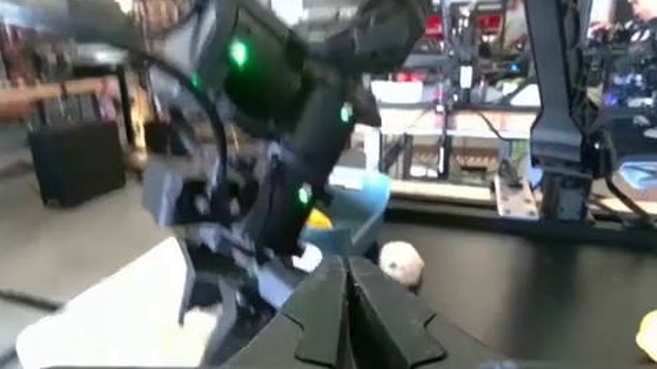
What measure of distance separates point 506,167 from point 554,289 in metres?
0.363

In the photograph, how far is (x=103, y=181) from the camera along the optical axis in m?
3.294

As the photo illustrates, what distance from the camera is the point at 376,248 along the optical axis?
0.555 metres

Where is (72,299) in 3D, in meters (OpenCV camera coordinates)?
(-1.169, 0.524, 1.949)

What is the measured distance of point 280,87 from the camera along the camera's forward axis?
26.8 cm

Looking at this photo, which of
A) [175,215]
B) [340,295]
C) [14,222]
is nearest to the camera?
[340,295]

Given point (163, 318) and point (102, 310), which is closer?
point (102, 310)

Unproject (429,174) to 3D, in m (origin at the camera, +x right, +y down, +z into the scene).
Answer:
(0.565, -0.057, 2.560)

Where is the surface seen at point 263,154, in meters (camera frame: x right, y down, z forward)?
(-0.040, -0.018, 0.275)

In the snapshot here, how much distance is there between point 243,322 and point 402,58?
200mm

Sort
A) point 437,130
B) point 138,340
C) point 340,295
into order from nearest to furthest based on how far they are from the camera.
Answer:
point 340,295 → point 138,340 → point 437,130

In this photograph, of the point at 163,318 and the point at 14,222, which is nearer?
the point at 163,318

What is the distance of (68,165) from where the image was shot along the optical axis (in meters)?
3.028

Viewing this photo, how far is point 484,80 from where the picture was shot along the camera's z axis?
1755mm

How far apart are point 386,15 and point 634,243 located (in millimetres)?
471

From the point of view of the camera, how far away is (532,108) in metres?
1.639

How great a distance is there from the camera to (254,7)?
25.2 cm

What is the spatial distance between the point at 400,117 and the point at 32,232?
2421 mm

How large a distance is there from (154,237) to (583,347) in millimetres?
2558

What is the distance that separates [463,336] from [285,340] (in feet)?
0.087

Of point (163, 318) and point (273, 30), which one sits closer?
point (273, 30)

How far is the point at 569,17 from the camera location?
46.8cm

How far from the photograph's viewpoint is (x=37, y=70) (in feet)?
11.101
